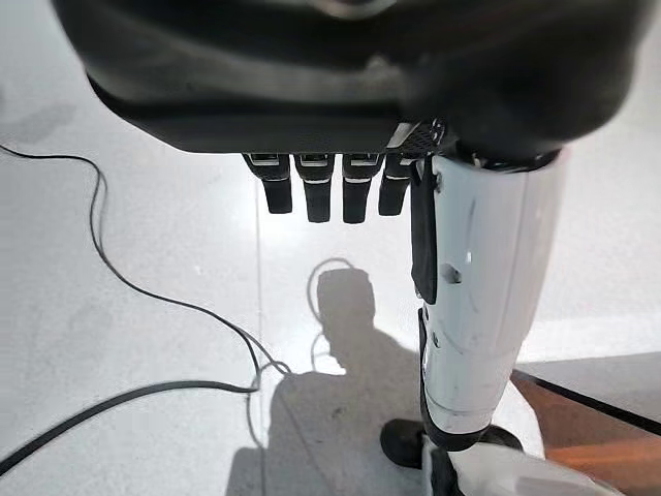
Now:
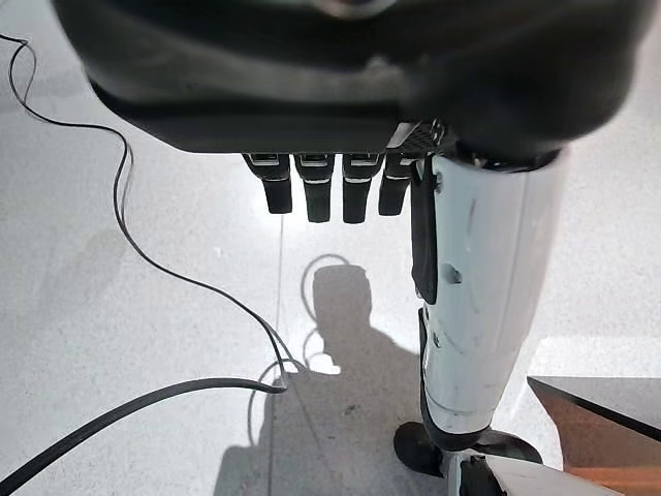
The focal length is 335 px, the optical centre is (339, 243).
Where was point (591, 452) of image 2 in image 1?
[569, 431]
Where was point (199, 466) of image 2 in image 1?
[193, 482]
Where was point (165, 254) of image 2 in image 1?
[146, 278]
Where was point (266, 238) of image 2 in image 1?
[246, 252]
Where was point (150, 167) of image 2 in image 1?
[124, 193]
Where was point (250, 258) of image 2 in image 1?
[229, 274]
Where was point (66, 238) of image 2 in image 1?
[45, 269]
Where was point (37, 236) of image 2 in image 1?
[16, 269]
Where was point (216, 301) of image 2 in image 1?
[197, 318]
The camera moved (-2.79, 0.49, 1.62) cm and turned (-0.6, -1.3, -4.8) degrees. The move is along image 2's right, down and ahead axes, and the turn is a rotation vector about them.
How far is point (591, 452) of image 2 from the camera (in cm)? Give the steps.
Same point in image 1: (569, 431)
Lens distortion: small
Corrected for the turn = (569, 431) rotated by (0.6, 1.3, 4.8) degrees = (562, 448)
Parallax in x = 562 − 591 = -29 px
Pixels from centre = 562 − 339 = 223 px
Depth = (focal length × move right − pixels from centre × move ahead) ÷ parallax = (335 × (-2.79) − 223 × 1.62) ÷ (-29) = (-934.65 − 361.26) ÷ (-29) = -1295.91 ÷ (-29) = 44.7 cm
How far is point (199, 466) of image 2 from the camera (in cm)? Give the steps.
Same point in image 1: (193, 482)
Lens distortion: small
Corrected for the turn = (193, 482) rotated by (0.6, 1.3, 4.8) degrees = (184, 462)
Parallax in x = 184 − 199 = -15 px
Pixels from centre = 184 − 339 = -155 px
Depth = (focal length × move right − pixels from centre × move ahead) ÷ parallax = (335 × (-2.79) − (-155) × 1.62) ÷ (-15) = (-934.65 − (-251.1)) ÷ (-15) = -683.55 ÷ (-15) = 45.6 cm
